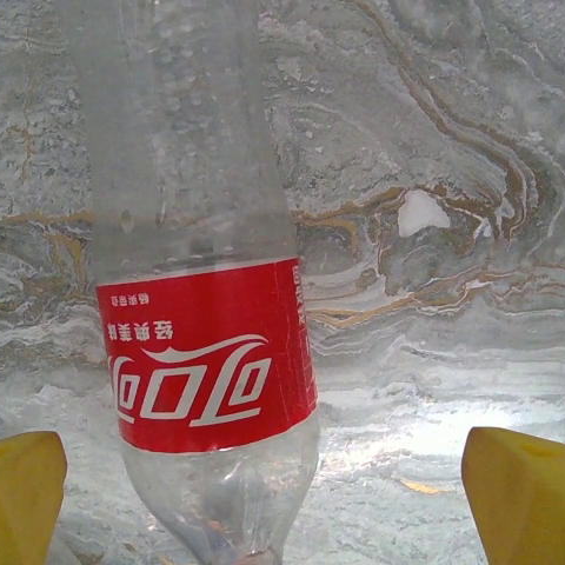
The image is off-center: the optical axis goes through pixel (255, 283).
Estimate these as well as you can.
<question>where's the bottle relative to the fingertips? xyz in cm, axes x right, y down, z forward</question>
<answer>-1.6, -3.9, 2.2</answer>
